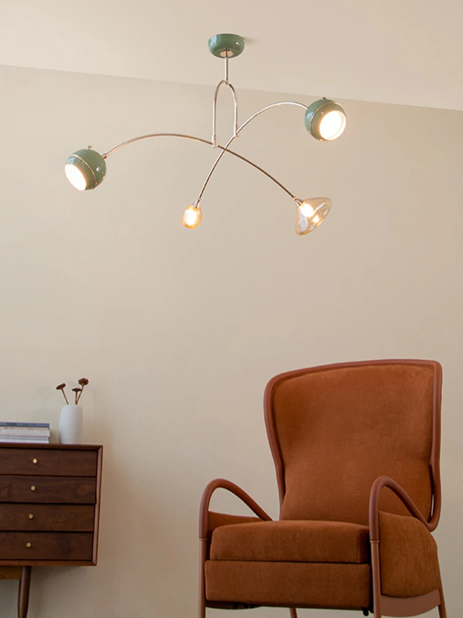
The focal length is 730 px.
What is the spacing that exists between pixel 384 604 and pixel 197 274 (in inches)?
91.8

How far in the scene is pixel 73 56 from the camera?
421cm

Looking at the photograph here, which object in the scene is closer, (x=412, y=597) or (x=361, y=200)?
(x=412, y=597)

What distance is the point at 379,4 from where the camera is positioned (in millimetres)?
3684

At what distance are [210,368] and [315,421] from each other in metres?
1.02

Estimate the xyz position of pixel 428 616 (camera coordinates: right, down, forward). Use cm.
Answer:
(106, 165, 394)

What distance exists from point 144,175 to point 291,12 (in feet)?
4.07

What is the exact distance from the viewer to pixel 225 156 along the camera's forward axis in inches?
174

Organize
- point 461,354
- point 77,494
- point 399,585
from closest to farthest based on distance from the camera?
point 399,585 < point 77,494 < point 461,354

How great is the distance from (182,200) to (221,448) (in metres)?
1.46

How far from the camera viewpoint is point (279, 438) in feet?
10.8

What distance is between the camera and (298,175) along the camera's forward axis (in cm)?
448

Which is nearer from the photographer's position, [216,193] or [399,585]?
[399,585]

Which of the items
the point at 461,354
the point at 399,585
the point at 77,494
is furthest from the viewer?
the point at 461,354

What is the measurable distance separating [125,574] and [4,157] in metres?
2.40

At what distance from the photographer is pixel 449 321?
14.4 feet

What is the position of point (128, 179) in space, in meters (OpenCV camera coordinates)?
(-0.60, -0.76, 4.30)

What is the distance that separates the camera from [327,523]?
8.53 ft

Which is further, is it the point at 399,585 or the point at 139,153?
the point at 139,153

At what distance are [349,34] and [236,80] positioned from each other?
0.78 meters

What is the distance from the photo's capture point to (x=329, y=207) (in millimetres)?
3086

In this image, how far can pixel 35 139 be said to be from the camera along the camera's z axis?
4.27 meters

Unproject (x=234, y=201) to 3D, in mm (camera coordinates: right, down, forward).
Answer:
(20, -642, 4367)
